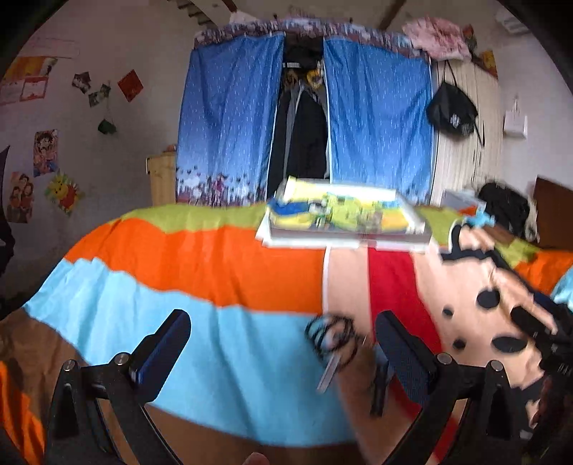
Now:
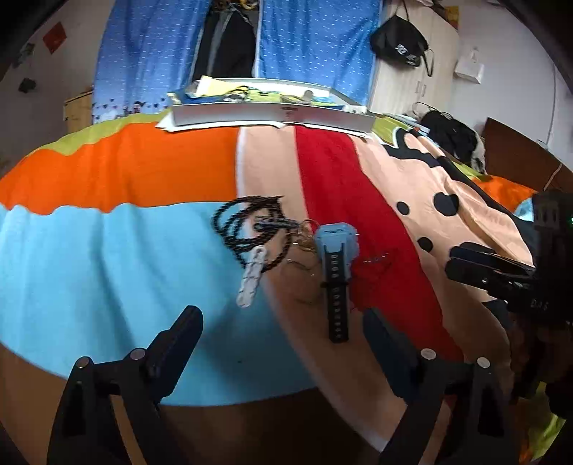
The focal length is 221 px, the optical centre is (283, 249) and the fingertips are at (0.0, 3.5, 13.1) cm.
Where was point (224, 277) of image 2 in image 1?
[310, 371]
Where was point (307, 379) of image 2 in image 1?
[351, 436]
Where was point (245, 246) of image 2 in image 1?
[326, 351]
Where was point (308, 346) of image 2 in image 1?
[356, 418]
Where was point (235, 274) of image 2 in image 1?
[318, 370]
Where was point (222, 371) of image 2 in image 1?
[301, 427]
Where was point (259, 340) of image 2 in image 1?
[327, 412]
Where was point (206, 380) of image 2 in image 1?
[290, 431]
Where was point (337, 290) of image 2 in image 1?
[380, 387]
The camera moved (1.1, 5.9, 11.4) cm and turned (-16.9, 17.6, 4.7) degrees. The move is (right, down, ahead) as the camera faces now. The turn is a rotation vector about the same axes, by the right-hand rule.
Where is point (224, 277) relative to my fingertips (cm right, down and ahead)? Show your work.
In image 1: (310, 371)
Lens distortion: too large to triangulate
Depth by eye ≈ 19.3 cm
Right of the camera ≈ -5.3 cm
Down from the camera ≈ 2.5 cm
Offset = (right, down, depth) - fingertips = (-5.3, 2.5, 19.3) - (0.0, 3.5, 13.1) = (-5.3, -1.0, 6.2) cm
Between the fingers? no
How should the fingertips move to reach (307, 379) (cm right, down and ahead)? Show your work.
In image 1: (351, 436)
Lens distortion: too large to triangulate
Depth by eye ≈ 13.6 cm
Right of the camera ≈ 1.7 cm
Down from the camera ≈ 9.2 cm
Offset = (right, down, depth) - fingertips = (1.7, 9.2, 13.6) - (0.0, 3.5, 13.1) = (1.7, 5.7, 0.5) cm
Between the fingers? no
